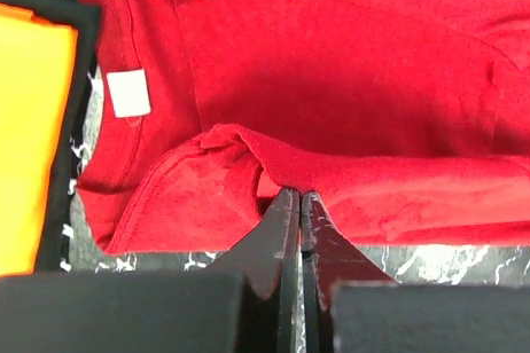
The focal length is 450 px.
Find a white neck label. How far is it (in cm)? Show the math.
Location: (129, 94)
Edges: (124, 71), (132, 116)
Size in pixels = sqrt((132 - 124)**2 + (116 - 71)**2) = 46 px
True size ~ 2.7 cm
Distance from the camera = focal length * true size / size in pixels = 450 * 2.7 / 46 = 26.4 cm
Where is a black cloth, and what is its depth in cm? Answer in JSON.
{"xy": [67, 141], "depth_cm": 26.1}
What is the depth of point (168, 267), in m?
0.308
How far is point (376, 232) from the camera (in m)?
0.287
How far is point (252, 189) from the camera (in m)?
0.242
